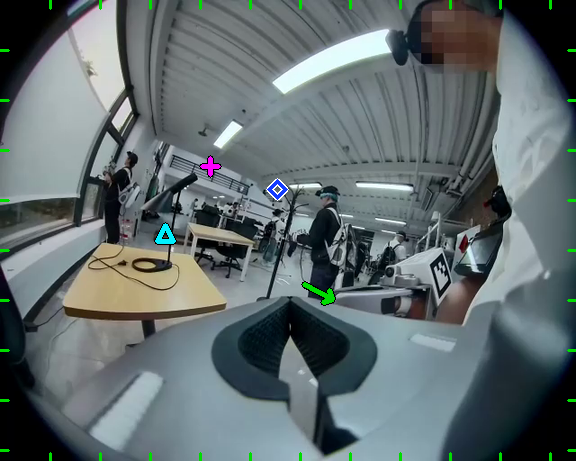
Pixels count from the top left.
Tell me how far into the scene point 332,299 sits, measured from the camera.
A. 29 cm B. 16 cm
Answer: B
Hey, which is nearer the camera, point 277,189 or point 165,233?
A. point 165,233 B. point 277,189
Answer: A
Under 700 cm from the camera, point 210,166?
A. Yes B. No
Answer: A
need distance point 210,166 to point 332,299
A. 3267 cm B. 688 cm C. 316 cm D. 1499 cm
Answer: B
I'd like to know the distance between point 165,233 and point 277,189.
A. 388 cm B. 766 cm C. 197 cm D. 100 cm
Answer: A
